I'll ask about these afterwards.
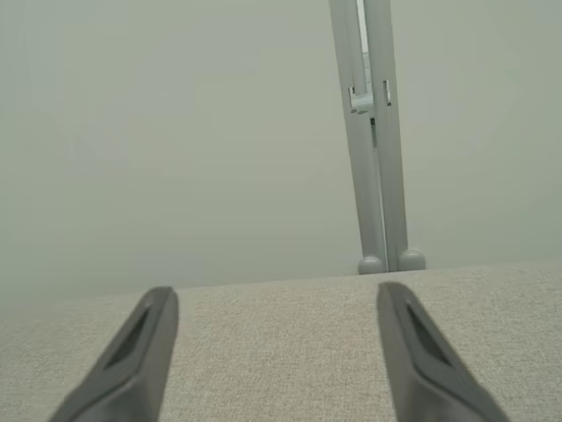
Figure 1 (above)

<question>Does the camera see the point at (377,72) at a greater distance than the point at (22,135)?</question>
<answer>Nope</answer>
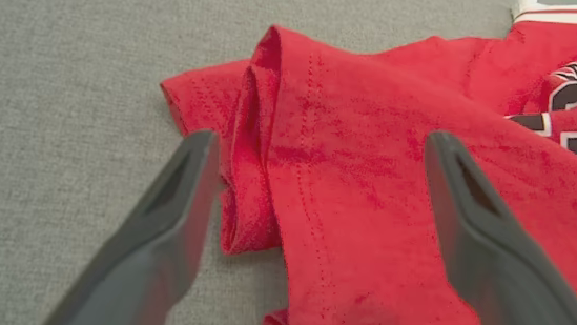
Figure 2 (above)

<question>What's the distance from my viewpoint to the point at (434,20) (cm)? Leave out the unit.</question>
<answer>35.7</answer>
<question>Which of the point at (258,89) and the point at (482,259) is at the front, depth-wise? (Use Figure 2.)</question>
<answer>point at (482,259)</answer>
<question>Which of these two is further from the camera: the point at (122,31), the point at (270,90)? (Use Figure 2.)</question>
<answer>point at (122,31)</answer>
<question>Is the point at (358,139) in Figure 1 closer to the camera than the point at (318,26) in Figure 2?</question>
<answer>Nope</answer>
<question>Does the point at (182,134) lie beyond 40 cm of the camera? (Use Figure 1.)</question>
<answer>Yep</answer>
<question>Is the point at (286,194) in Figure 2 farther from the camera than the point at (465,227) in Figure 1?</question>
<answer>Nope</answer>
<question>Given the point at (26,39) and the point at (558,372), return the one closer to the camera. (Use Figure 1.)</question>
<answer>point at (558,372)</answer>
